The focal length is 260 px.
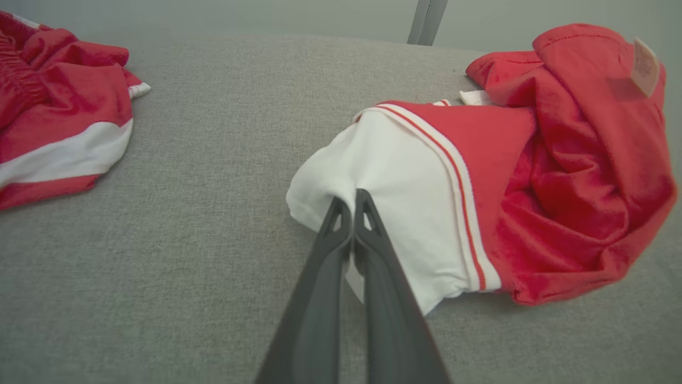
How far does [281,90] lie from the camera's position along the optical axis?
9.57 inches

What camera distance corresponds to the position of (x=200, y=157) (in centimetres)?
18.2

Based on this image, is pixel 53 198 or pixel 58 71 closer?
pixel 53 198

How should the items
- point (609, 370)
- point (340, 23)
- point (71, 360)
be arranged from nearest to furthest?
point (71, 360)
point (609, 370)
point (340, 23)

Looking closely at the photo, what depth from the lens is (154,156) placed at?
0.178m

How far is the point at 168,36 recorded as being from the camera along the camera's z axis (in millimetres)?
309

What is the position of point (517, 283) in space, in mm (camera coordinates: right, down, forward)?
(92, 51, 132)

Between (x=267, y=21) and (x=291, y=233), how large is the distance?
616mm

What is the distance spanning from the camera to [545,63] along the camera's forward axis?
0.194 m

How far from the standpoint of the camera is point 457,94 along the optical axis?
27.7 centimetres

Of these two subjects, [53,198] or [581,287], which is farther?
[53,198]

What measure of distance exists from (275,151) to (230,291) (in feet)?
0.325

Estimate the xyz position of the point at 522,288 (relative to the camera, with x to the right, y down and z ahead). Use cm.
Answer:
(9.6, 5.5, 13.4)

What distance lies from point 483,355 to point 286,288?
4.32 inches

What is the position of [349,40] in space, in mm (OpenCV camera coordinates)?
(13, -201, 361)

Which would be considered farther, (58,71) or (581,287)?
(58,71)

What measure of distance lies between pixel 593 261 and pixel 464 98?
0.592ft

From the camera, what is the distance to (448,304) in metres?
0.144

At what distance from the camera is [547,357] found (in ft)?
0.447

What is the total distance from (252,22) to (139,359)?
2.202 ft

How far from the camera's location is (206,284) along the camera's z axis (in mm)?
135

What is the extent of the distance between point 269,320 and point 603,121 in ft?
0.758

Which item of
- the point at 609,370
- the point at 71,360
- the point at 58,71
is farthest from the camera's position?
the point at 58,71
